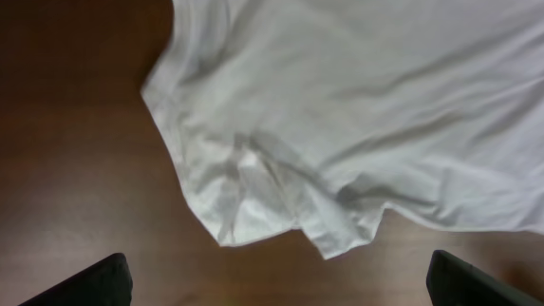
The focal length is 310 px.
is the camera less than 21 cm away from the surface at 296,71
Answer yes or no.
no

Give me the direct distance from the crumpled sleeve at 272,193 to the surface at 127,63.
around 0.201 m

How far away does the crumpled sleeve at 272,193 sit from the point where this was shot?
around 0.353 m

